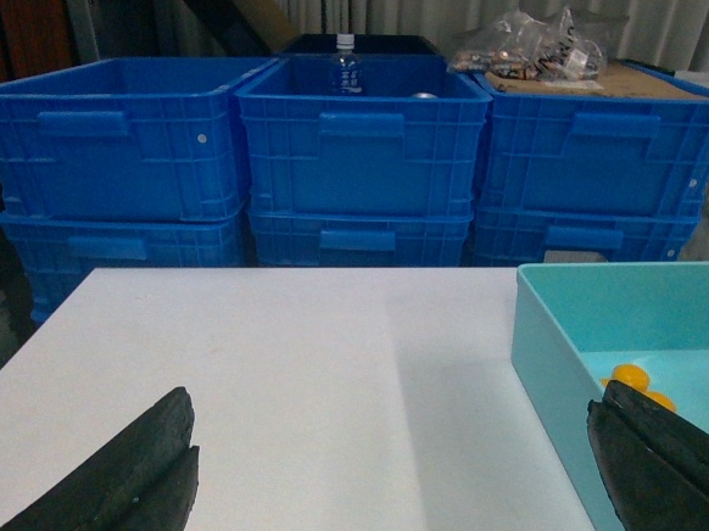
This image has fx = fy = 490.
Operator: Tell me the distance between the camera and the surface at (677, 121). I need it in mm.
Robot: 633mm
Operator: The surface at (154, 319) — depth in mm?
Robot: 550mm
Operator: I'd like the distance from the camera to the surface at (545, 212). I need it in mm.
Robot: 698mm
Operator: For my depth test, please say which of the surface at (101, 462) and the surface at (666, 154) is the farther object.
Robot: The surface at (666, 154)
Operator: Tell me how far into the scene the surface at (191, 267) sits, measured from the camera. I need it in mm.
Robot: 661mm
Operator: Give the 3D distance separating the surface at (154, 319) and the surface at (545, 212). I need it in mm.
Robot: 526mm
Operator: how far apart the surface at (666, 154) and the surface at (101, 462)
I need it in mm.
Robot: 749mm
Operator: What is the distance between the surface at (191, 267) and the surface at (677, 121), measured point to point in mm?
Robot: 649mm
